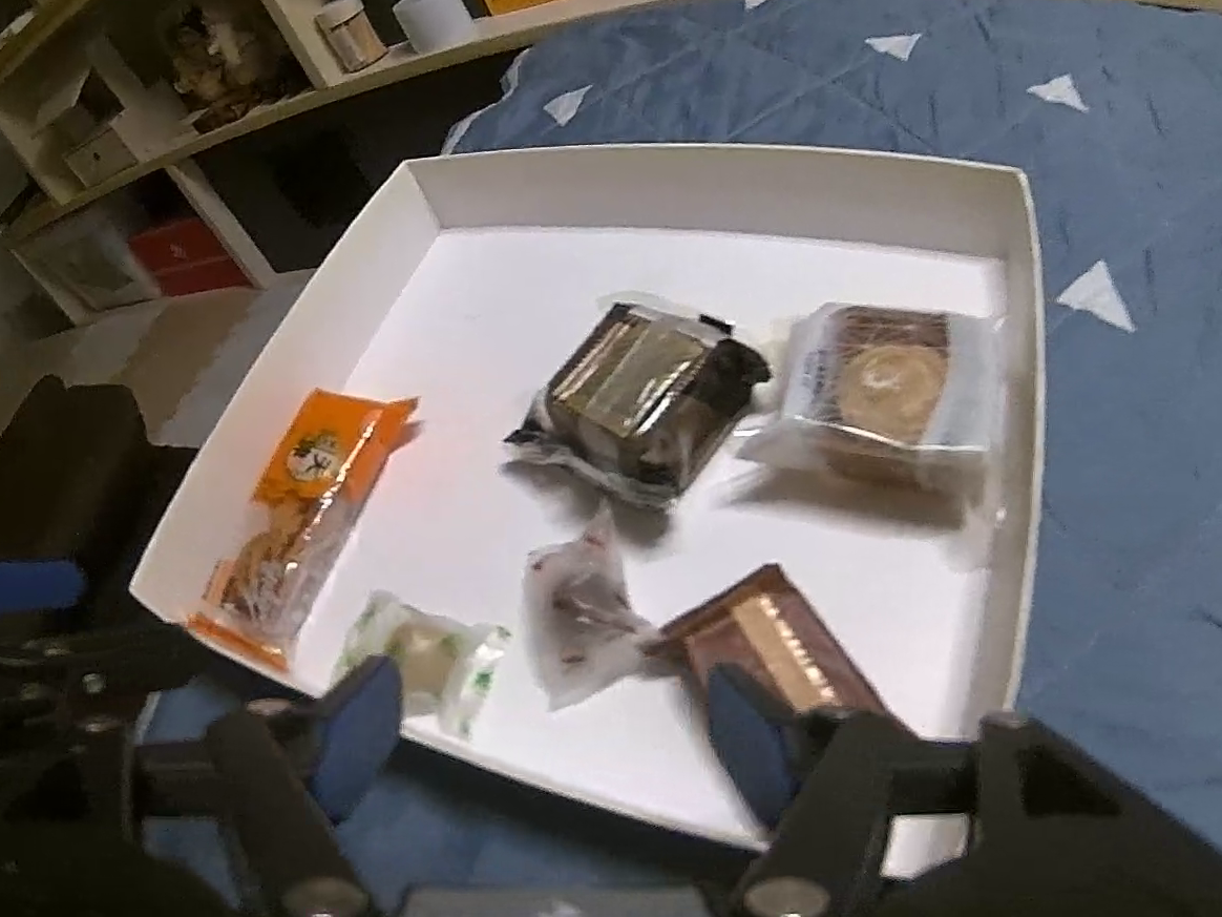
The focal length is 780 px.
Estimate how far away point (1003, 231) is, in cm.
27.8
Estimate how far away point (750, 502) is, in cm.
27.8
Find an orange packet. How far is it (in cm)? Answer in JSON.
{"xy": [307, 519], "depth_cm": 31.3}
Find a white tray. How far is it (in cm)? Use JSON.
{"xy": [1018, 435], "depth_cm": 22.7}
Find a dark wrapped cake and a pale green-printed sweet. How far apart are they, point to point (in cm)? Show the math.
Dark wrapped cake: pixel (640, 403), depth ≈ 27.0 cm
Pale green-printed sweet: pixel (433, 661), depth ≈ 26.8 cm
Offset across the image ≈ 11.5 cm
Depth offset = 27.0 - 26.8 = 0.2 cm
Distance = √(offset across the image² + depth offset²) = √(11.5² + 0.2²) = 11.5 cm
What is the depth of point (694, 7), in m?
0.492
